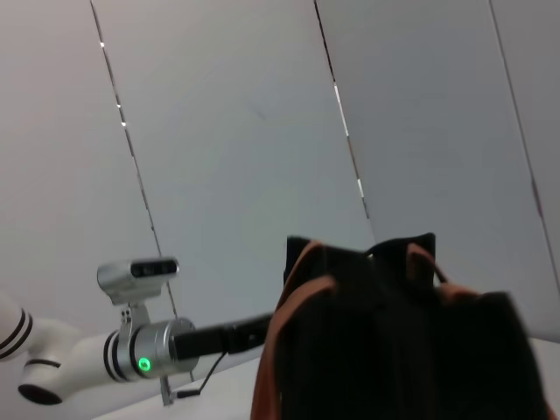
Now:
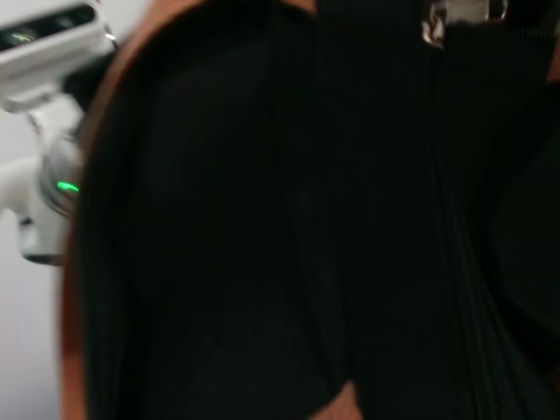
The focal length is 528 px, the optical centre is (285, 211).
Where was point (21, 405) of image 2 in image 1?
out of view
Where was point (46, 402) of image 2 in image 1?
out of view
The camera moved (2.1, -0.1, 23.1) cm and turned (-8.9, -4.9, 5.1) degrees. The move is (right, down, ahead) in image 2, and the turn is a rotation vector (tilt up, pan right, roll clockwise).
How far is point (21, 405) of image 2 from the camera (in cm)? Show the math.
In image 1: out of view, so can't triangulate
Depth by eye ≈ 65.2 cm
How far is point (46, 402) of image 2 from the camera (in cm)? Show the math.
In image 1: out of view, so can't triangulate
Depth by eye ≈ 66.0 cm
